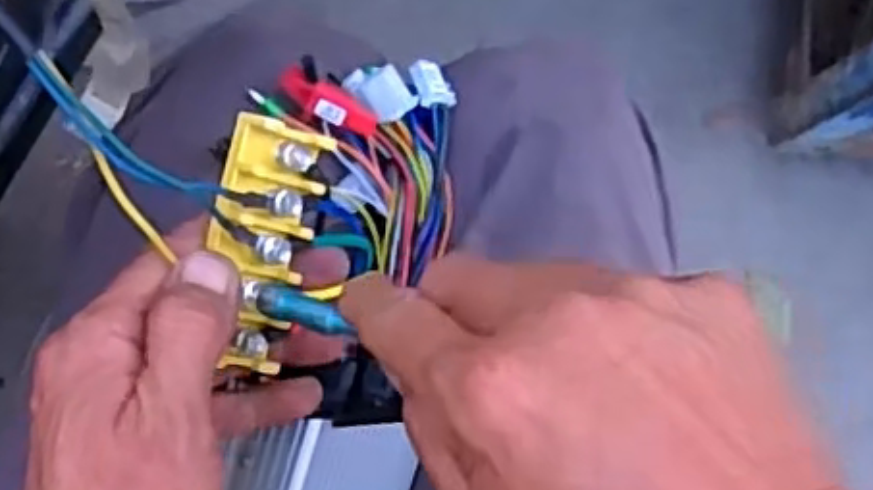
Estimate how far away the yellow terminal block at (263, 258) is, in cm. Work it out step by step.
Edge pixels: (256, 111), (273, 378)
True size ≈ 8.9 cm
Apparent size = √((273 - 256)² + (378 - 111)²) = 268 px
Focal length ≈ 1150 px
Distance from the camera = focal length · true size / apparent size = 1150 · 8.9 / 268 = 38.2 cm
